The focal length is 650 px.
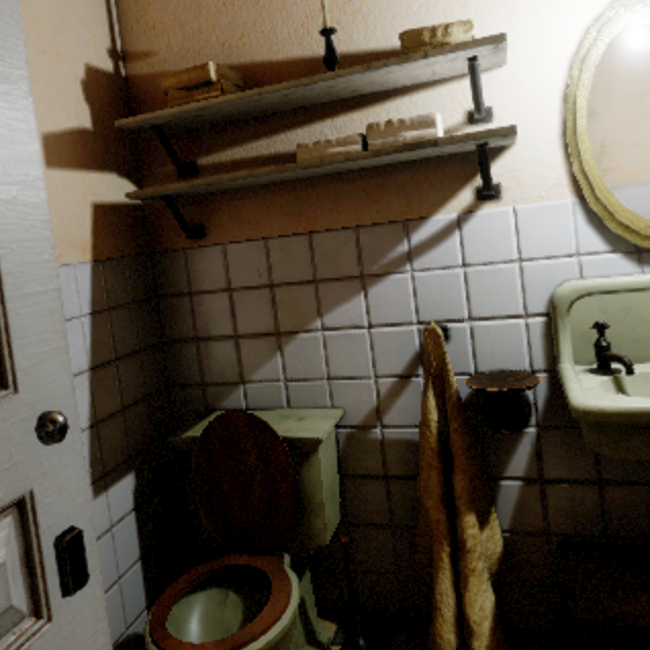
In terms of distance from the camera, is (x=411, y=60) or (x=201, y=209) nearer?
(x=411, y=60)

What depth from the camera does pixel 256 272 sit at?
250 centimetres

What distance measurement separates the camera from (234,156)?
8.00ft

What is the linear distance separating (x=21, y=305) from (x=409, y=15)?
1.77 m

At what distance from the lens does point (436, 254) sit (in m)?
2.33

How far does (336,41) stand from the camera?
89.6 inches

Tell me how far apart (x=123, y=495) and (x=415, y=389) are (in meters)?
1.11

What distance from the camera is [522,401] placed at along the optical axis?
231cm

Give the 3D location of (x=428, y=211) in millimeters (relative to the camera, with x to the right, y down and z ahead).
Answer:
(339, -399, 2312)

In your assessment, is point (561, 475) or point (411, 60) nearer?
point (411, 60)

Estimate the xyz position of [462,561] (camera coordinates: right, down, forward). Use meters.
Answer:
(0.42, 0.74, 2.25)

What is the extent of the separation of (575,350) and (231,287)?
121 cm

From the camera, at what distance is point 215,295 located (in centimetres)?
256

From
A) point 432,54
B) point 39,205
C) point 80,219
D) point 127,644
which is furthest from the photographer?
point 127,644

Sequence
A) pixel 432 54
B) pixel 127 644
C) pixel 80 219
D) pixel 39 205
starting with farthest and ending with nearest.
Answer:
1. pixel 127 644
2. pixel 80 219
3. pixel 432 54
4. pixel 39 205

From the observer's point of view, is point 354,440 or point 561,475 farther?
point 354,440

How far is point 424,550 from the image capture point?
7.92 feet

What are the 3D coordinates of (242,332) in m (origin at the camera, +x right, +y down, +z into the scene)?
(-0.34, 0.02, 2.56)

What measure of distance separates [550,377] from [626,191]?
2.07 feet

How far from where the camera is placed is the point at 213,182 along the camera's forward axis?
2.11 m

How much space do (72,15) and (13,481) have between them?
187cm

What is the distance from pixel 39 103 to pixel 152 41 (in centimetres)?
66

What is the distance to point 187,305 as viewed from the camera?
8.51 feet
